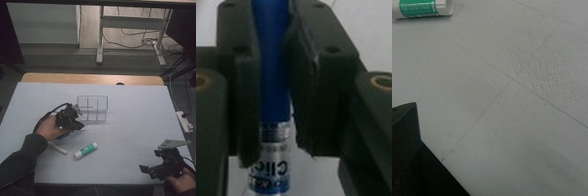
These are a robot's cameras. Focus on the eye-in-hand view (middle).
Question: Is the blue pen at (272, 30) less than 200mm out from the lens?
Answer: Yes

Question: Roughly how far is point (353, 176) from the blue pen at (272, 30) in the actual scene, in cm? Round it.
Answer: 4

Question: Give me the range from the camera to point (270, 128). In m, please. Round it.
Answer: 0.10

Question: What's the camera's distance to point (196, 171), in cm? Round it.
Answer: 6

